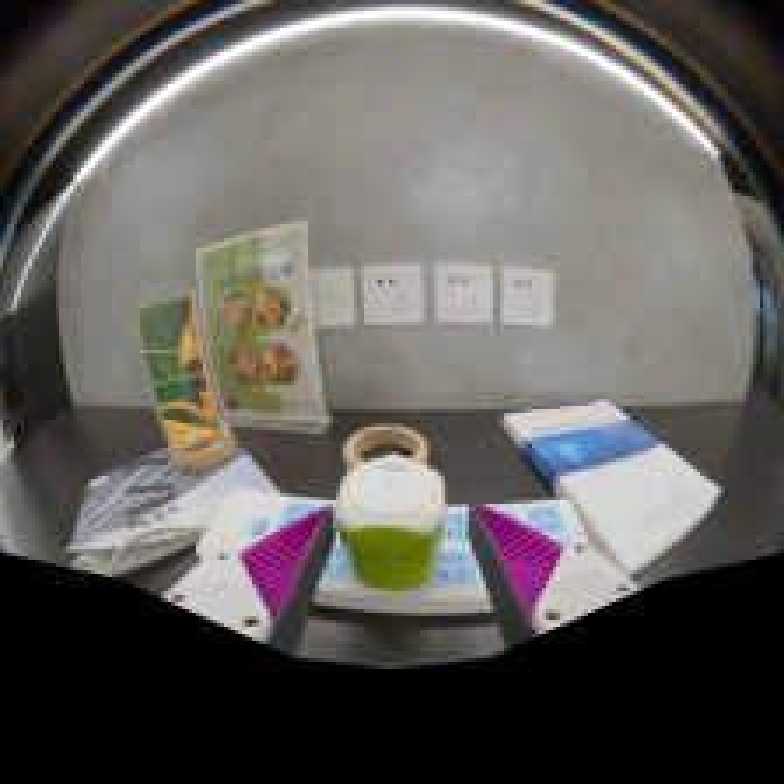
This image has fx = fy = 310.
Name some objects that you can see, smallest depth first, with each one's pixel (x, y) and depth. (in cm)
- green and white container: [390, 512]; 14.2 cm
- white power strip: [456, 586]; 17.6 cm
- round wooden card holder: [190, 460]; 33.2 cm
- tape roll: [390, 435]; 40.2 cm
- white wall socket: [526, 295]; 41.5 cm
- white wall socket: [460, 292]; 42.4 cm
- white wall socket: [393, 295]; 43.5 cm
- white wall socket: [334, 299]; 44.3 cm

